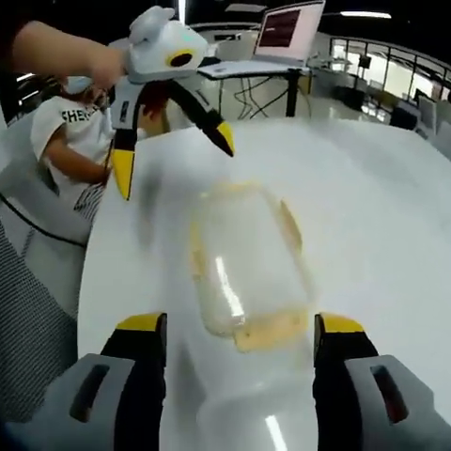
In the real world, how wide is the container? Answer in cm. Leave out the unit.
11

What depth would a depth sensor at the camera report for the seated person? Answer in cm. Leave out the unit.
49

